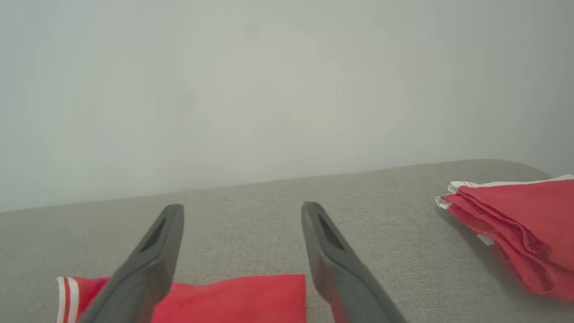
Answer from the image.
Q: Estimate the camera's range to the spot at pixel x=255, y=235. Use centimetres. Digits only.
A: 33.4
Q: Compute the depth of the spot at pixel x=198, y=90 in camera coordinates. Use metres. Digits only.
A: 0.580
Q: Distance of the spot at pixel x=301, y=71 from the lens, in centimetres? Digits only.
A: 57.6
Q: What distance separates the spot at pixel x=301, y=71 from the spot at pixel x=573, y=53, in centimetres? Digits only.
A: 47.3
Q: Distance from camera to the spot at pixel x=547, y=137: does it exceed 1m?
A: No.
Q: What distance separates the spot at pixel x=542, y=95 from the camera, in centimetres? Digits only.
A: 59.9
